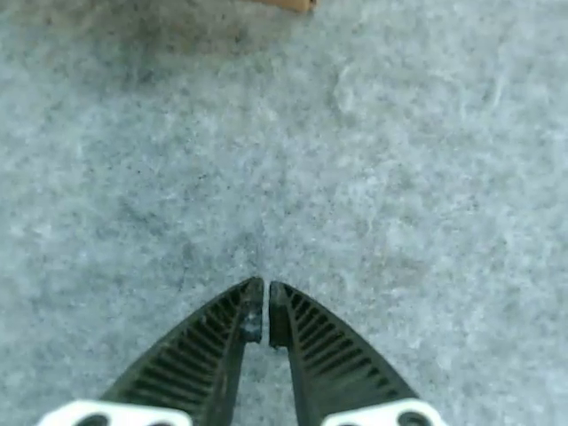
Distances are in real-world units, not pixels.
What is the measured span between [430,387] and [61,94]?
0.171m

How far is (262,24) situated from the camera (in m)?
0.155

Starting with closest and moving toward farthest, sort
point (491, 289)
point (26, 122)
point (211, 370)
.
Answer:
point (211, 370) → point (491, 289) → point (26, 122)

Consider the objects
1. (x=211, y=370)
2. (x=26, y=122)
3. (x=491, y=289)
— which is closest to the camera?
(x=211, y=370)

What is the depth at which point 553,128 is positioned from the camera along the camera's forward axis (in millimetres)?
140

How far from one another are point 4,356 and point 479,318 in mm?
164

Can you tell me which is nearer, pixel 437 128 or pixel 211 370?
pixel 211 370

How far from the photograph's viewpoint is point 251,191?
5.68 inches

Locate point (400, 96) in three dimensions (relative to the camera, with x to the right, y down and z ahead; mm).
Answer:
(39, -43, 146)

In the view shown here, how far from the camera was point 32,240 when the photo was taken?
14.7 cm

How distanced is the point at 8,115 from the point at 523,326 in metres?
0.202

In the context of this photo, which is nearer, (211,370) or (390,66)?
(211,370)

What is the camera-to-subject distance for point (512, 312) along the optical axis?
0.131m

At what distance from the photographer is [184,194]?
146 millimetres

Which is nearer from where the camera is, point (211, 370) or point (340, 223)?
point (211, 370)

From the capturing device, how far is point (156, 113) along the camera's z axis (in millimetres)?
152

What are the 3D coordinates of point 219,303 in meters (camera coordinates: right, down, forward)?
(-0.021, 0.025, 0.112)

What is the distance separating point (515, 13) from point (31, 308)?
8.11 inches

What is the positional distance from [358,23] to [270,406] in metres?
0.140

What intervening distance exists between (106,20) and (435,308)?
16.6 centimetres

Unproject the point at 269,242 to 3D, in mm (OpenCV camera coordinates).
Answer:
(-9, 10, 141)

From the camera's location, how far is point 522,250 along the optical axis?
0.134m

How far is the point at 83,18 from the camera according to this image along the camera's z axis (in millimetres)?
162
